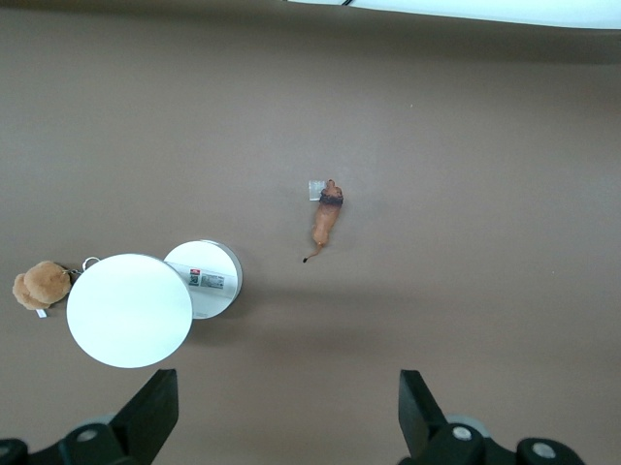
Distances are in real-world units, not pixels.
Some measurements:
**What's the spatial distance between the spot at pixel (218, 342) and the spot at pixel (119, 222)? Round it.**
10 in.

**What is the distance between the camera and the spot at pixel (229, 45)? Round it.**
22 in.

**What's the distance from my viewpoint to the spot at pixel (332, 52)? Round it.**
22 in.

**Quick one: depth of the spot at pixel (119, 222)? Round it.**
23 in.

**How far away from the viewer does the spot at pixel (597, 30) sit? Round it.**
22 in.

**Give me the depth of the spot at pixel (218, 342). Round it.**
23 in.

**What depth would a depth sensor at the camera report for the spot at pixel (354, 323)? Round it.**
23 in.

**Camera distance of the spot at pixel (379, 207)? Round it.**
23 in.

